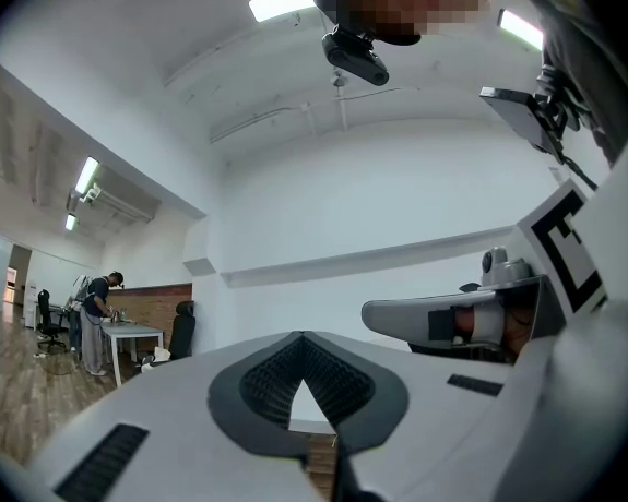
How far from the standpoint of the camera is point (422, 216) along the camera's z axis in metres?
1.33

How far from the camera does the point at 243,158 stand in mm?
2071

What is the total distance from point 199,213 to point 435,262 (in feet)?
8.08

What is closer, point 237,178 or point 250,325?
point 250,325

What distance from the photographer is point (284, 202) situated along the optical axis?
5.492 ft

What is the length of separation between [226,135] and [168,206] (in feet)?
5.84

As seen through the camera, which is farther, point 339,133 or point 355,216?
point 339,133

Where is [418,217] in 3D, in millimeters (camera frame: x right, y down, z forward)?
(933, -295, 1334)

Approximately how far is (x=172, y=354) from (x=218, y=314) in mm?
730

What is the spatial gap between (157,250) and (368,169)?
3.27m

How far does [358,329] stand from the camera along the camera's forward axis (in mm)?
1334

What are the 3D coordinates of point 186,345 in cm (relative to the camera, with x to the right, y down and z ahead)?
(-123.4, 93.2, 120.8)

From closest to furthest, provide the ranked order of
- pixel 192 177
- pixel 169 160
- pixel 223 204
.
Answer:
pixel 169 160, pixel 192 177, pixel 223 204

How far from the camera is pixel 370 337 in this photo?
4.233 ft

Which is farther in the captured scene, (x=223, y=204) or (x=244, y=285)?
(x=223, y=204)

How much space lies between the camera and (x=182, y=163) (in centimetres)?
131.1

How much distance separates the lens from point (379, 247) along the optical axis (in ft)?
4.39

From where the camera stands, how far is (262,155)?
1993 mm

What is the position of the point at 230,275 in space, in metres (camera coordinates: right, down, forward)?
(-0.939, 0.280, 1.722)

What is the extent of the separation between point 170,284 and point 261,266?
151.6cm

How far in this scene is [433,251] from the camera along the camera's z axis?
4.490 ft

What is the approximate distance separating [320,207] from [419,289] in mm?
1176

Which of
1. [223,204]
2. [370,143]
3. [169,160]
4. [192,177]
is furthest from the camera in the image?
[223,204]
